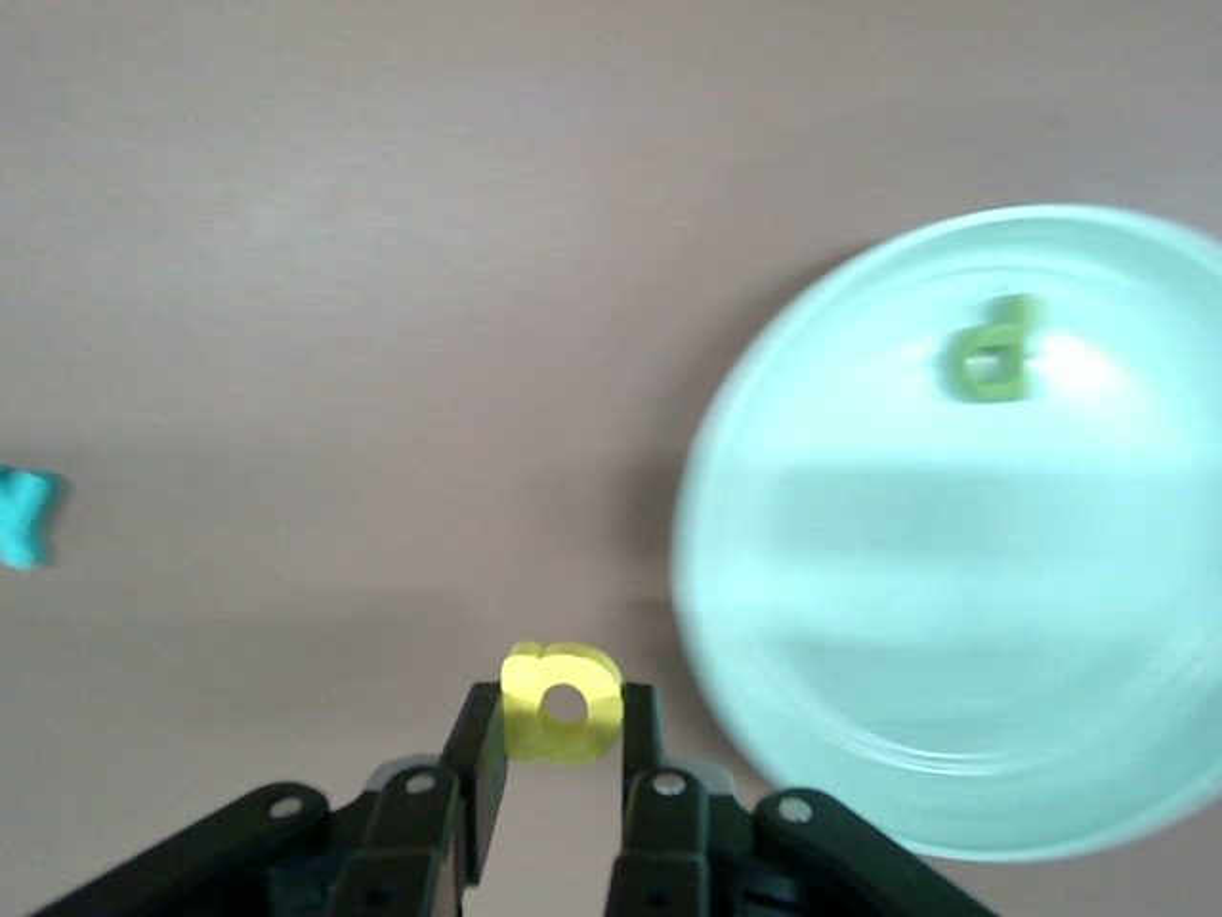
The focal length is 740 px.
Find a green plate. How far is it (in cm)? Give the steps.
Position in the image: (948, 526)
Endpoints: (948, 222), (948, 854)
Size in pixels = 854 - 222 = 632 px
Actual size: about 19.6 cm
Depth = focal length * actual size / size in pixels = 740 * 19.6 / 632 = 22.9 cm
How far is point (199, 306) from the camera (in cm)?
23.5
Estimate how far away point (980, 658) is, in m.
0.24
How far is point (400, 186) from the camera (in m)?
0.23
